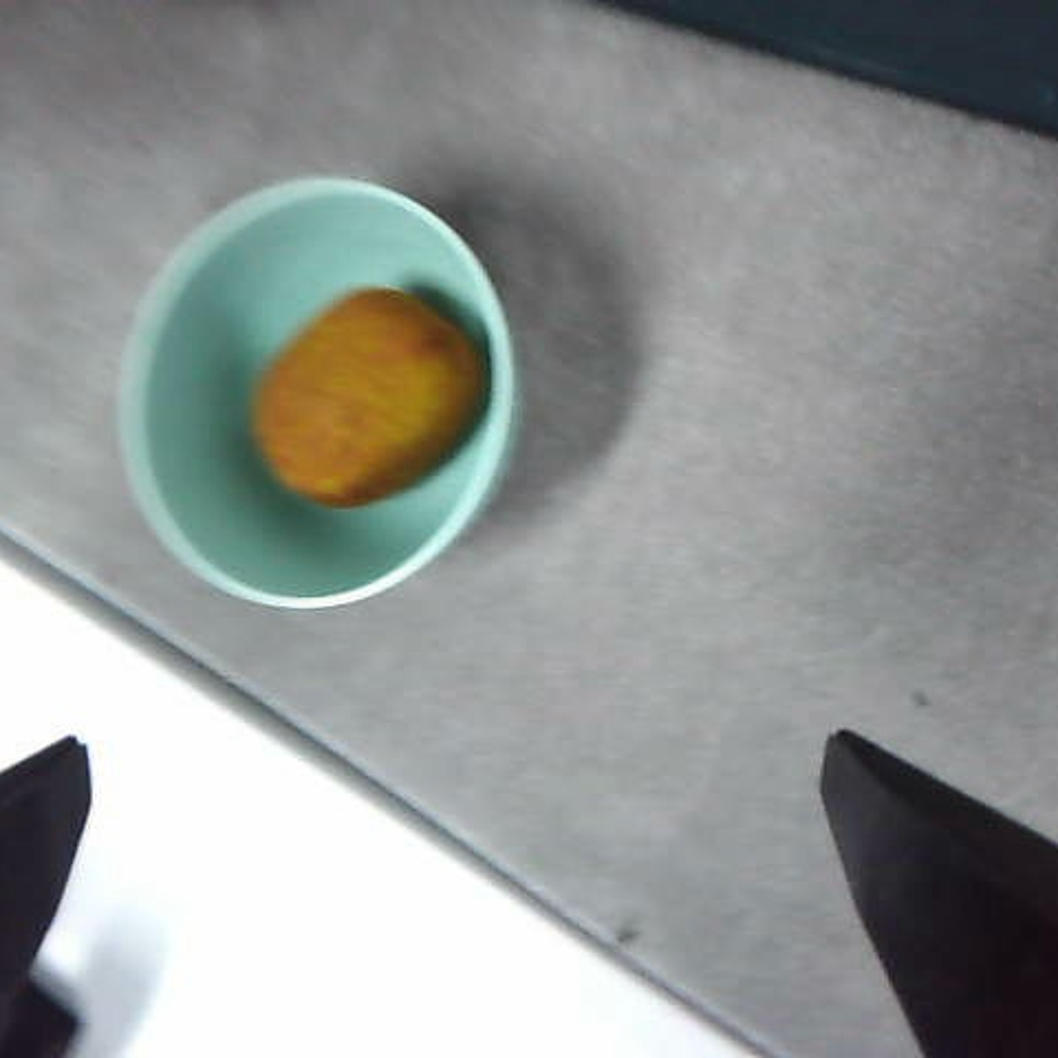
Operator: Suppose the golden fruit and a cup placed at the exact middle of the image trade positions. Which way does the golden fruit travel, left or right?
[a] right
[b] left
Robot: [a] right
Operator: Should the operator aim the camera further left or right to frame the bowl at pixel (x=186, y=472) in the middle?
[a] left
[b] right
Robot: [a] left
